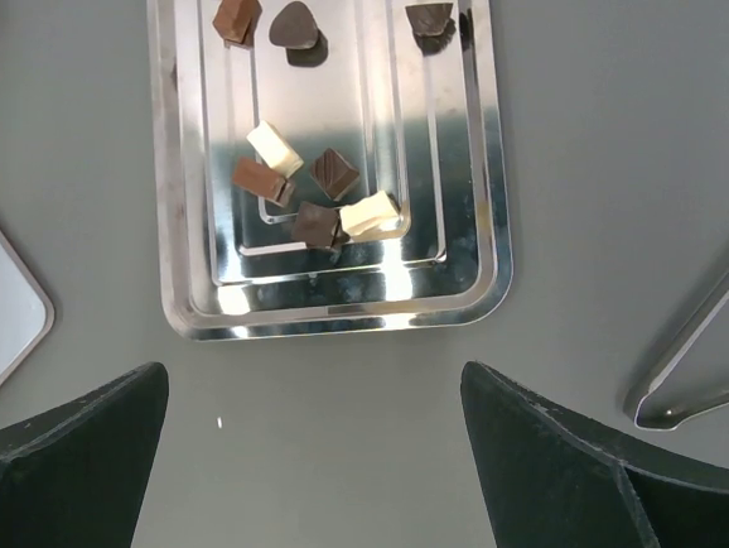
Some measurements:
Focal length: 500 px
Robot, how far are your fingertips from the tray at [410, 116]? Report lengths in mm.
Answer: 249
